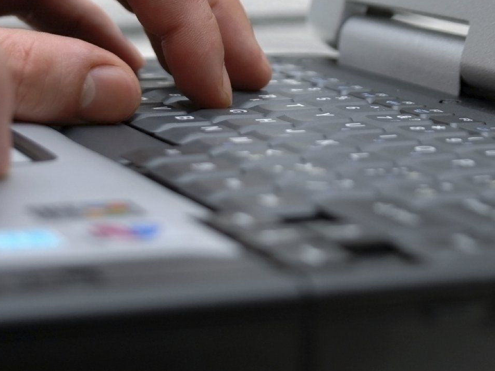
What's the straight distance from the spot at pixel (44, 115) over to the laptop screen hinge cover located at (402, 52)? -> About 14.4 cm
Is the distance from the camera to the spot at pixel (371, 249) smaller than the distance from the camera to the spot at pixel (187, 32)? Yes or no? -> Yes
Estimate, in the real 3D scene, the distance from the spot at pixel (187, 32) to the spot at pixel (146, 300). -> About 16.6 cm
